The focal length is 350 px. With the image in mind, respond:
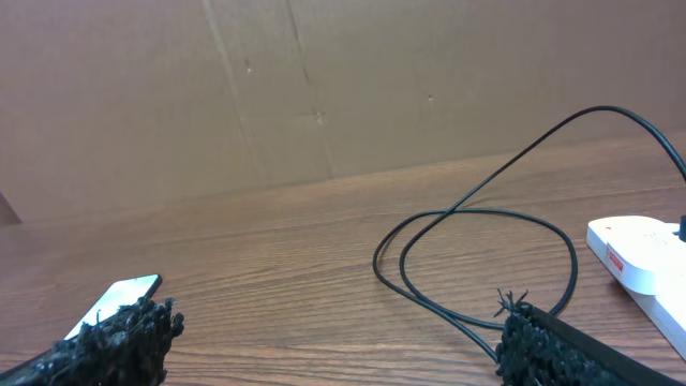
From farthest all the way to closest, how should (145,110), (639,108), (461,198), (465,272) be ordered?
(145,110) → (639,108) → (461,198) → (465,272)

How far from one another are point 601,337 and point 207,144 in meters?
0.64

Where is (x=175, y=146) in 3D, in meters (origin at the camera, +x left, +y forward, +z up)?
(0.325, 0.682, 0.088)

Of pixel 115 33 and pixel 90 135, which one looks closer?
pixel 115 33

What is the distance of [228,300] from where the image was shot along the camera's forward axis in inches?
15.90

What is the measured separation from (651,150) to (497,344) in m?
0.41

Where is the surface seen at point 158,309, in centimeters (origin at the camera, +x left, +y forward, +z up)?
(4.7, 8.9, -3.0)

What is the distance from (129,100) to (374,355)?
640 mm

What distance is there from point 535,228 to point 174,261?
489mm

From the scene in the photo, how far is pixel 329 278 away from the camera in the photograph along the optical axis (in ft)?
1.31

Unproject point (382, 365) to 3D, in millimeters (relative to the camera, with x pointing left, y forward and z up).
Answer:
(-34, 284, -143)

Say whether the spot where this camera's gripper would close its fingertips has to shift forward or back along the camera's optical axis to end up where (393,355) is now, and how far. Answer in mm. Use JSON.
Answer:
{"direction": "forward", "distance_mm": 195}

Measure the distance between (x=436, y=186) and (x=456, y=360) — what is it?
0.998 feet

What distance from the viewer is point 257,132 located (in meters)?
0.64

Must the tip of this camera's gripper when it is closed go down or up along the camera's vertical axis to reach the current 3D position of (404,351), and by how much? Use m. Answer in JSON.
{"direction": "down", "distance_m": 0.100}

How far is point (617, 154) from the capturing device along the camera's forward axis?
49.1cm

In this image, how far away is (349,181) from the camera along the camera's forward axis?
0.62 m

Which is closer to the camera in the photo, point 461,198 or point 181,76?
point 461,198

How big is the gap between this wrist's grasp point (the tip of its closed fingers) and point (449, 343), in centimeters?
23.1

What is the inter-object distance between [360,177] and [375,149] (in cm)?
5.7

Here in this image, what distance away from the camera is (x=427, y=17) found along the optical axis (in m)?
0.51

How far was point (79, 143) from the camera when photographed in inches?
28.17

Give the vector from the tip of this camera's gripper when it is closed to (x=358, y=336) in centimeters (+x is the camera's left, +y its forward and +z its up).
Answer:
(-1.7, 22.2, -9.7)

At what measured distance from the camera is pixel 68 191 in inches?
30.80

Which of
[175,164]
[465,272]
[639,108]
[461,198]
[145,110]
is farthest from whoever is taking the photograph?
[175,164]

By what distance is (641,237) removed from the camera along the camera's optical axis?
0.27 meters

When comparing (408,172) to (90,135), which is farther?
(90,135)
